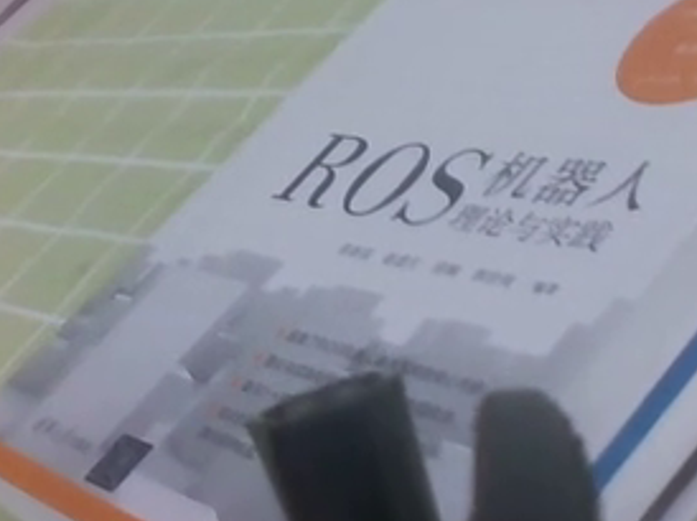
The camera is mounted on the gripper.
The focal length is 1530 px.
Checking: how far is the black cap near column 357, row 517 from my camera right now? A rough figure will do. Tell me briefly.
15 cm from the camera.
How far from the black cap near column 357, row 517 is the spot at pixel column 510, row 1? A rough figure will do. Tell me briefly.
About 32 cm apart.
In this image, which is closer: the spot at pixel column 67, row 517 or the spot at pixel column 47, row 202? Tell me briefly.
the spot at pixel column 67, row 517
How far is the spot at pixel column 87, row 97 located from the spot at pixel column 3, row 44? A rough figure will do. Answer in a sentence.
It's about 16 cm.
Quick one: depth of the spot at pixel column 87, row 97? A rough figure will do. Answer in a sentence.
The depth is 70 cm.
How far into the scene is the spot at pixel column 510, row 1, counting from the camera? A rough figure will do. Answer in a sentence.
It's roughly 45 cm from the lens.
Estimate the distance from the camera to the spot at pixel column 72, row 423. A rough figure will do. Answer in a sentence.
The depth is 40 cm.
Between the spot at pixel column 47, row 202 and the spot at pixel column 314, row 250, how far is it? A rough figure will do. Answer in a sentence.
That's roughly 25 cm.
